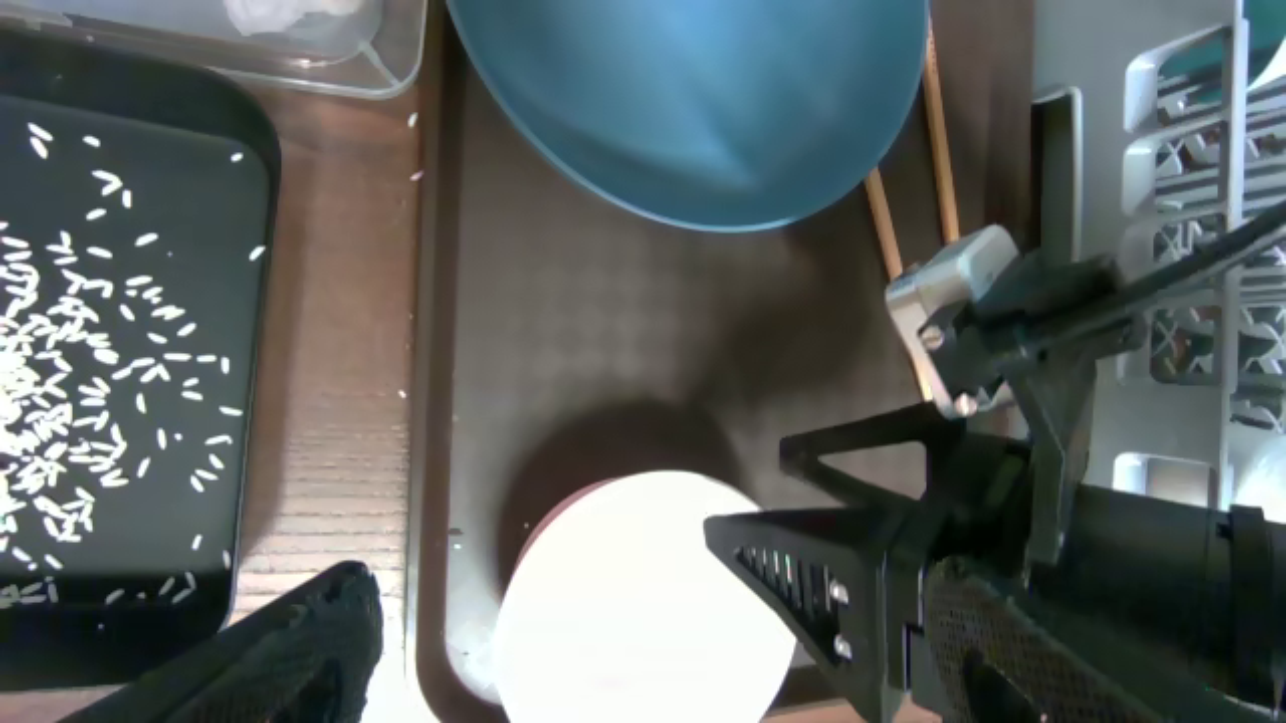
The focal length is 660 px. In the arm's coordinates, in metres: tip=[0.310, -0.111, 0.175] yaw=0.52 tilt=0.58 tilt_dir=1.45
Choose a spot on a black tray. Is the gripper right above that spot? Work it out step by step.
Black tray: at (171, 119)
Spot straight below the gripper: (482, 443)
Error right in the image ≈ -0.106 m
Error up in the image ≈ 0.115 m
Image right, in the arm's axes = (cos(yaw), sin(yaw)) = (cos(0.52), sin(0.52)) = (0.868, 0.497)
Image up, in the arm's axes = (-sin(yaw), cos(yaw)) = (-0.497, 0.868)
Move = error right * image right + error up * image up = -0.106 * (0.868, 0.497) + 0.115 * (-0.497, 0.868) = (-0.149, 0.047) m
New position = tip + move = (0.310, -0.111) + (-0.149, 0.047) = (0.161, -0.064) m
Distance to move = sqrt((-0.149)^2 + 0.047^2) = 0.156 m
Lined up (within 0.02 m)? 0.156 >= 0.02, so no
